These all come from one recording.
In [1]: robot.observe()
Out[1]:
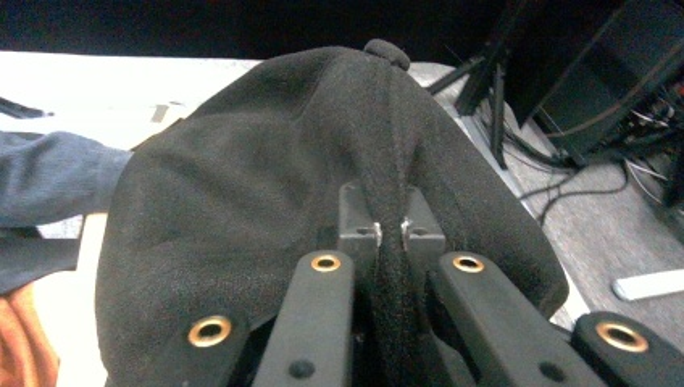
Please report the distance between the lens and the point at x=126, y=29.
Around 1.32 meters
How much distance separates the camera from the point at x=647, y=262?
Around 1.38 meters
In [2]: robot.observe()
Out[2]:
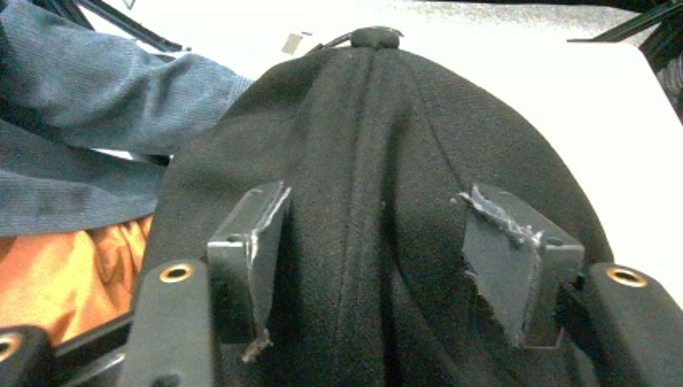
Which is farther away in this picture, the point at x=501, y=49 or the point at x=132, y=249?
The point at x=501, y=49
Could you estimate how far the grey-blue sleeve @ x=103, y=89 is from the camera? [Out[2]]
Around 0.36 meters
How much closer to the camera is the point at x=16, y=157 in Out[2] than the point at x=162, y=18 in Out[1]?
0.95 meters
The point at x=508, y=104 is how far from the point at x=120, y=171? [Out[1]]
Around 1.57 meters
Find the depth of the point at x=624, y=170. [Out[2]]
Around 0.45 meters
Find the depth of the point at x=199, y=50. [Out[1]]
Around 1.46 meters
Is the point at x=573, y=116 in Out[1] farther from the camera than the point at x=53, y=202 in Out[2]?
Yes
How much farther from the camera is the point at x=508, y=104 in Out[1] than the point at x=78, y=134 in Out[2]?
1.16 meters
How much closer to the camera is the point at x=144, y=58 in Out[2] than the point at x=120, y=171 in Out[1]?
0.08 meters
